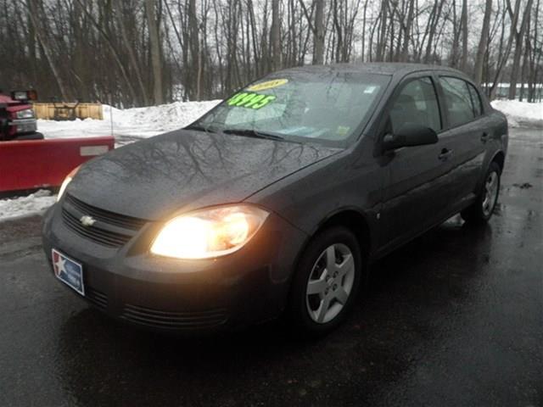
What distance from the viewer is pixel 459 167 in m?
4.07

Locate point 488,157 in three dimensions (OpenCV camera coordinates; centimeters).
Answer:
(221, -47, 471)

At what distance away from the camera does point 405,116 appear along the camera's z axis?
11.3ft

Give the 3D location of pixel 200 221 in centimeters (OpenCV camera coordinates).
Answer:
(-35, 9, 225)

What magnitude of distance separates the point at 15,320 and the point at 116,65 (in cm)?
3068

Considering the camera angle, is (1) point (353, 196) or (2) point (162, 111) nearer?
(1) point (353, 196)

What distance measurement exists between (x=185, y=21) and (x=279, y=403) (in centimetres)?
3681

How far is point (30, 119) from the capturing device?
6.59 m

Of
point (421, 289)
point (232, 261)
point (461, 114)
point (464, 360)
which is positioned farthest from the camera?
point (461, 114)

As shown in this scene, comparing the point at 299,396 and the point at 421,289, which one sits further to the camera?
the point at 421,289

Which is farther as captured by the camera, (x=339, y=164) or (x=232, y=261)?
(x=339, y=164)

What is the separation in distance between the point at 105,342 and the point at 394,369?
1.68 m

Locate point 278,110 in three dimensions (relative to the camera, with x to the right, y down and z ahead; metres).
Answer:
(0.06, -0.71, 3.52)

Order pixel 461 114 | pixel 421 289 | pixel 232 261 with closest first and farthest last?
pixel 232 261, pixel 421 289, pixel 461 114

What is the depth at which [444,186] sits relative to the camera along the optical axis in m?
3.84

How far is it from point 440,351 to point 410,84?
6.49 feet

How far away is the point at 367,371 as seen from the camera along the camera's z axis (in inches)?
98.9

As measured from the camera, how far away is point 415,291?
11.5 feet

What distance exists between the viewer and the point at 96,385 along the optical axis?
7.79 ft

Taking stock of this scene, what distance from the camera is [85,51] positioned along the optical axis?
30.1m

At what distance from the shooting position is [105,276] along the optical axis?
2268 millimetres

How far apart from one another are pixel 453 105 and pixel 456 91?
25 cm

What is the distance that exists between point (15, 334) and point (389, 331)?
232 centimetres
